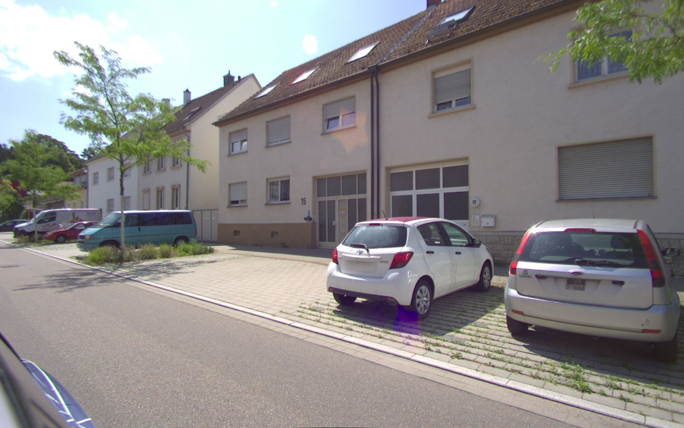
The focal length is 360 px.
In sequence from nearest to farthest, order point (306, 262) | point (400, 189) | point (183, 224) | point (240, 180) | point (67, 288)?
1. point (67, 288)
2. point (306, 262)
3. point (400, 189)
4. point (183, 224)
5. point (240, 180)

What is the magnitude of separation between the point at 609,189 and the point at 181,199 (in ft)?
75.0

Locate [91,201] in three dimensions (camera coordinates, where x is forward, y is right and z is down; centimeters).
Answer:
(3731, -2580, -116)

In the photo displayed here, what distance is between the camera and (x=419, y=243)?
212 inches

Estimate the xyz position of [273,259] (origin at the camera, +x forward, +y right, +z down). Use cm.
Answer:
(1319, -233, 168)

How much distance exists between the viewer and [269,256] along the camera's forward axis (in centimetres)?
1400

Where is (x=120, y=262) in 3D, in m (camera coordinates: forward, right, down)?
(12.87, -7.82, 1.74)

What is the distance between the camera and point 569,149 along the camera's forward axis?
9.75 metres

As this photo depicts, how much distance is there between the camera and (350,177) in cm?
1483

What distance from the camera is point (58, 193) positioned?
23953 mm

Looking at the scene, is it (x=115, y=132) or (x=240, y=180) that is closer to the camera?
(x=115, y=132)

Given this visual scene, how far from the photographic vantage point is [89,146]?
1249cm

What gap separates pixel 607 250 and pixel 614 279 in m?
0.38

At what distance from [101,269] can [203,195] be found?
1291 cm

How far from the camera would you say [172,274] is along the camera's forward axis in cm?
1017

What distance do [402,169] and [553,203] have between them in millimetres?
5113

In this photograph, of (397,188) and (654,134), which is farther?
(397,188)

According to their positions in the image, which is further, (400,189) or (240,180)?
(240,180)

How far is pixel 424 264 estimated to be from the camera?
5269mm

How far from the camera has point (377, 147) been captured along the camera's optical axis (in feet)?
45.0

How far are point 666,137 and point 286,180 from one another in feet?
44.1

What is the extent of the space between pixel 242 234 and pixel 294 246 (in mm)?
4191

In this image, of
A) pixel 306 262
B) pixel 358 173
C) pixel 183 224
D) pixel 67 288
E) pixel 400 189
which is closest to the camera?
pixel 67 288
